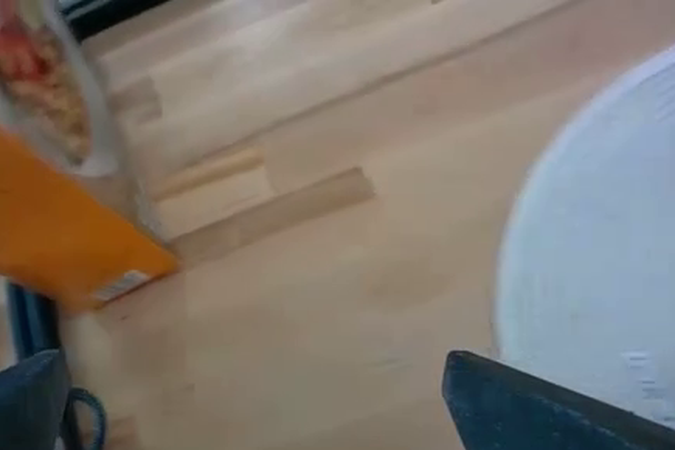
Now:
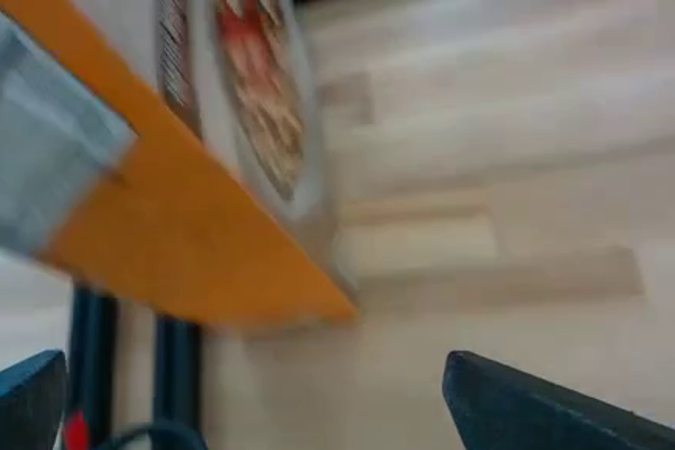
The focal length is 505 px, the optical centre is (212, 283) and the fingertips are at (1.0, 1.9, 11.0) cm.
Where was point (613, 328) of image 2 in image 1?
[361, 226]
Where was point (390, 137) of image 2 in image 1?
[177, 124]
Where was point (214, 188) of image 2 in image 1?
out of view
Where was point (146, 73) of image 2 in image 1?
out of view
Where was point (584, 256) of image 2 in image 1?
[332, 179]
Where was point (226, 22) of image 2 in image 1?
out of view
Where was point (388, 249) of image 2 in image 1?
[191, 210]
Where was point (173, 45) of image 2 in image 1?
out of view
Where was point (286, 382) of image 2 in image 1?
[134, 337]
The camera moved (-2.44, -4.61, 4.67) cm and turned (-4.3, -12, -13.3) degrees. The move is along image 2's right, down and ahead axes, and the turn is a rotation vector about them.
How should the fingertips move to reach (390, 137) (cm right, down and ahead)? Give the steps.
Same point in image 1: (177, 124)
Lens distortion: small
Corrected for the turn = (177, 124) rotated by (4.3, 12, 13.3) degrees = (327, 87)
Shift in x = 327 - 390 = -63 px
Pixels from centre = 327 - 212 = 115 px
Depth = (focal length * move right - pixels from centre * move ahead) / shift = (505 * (-2.44) - 115 * 4.67) / (-63) = (-1232.2 - 537.05) / (-63) = -1769.25 / (-63) = 28.1 cm
Right of the camera = (x - centre x) * depth / focal length = (390 - 212) * 28.1 / 505 = 9.9 cm
Down from the camera = (y - centre y) * depth / focal length = (137 - 283) * 28.1 / 505 = -8.1 cm
Offset = (right, down, depth) - fingertips = (9.9, -8.1, 28.1) - (1.0, 1.9, 11.0) = (8.9, -10.0, 17.1) cm
Between the fingers? no
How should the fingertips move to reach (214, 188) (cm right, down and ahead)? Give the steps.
Same point in image 1: out of view, so can't triangulate
Depth by eye ~ 12.8 cm
Right of the camera = (x - centre x) * depth / focal length = (214 - 212) * 12.8 / 505 = 0.1 cm
Down from the camera = (y - centre y) * depth / focal length = (188 - 283) * 12.8 / 505 = -2.4 cm
Offset = (right, down, depth) - fingertips = (0.1, -2.4, 12.8) - (1.0, 1.9, 11.0) = (-0.9, -4.3, 1.8) cm
Between the fingers? no
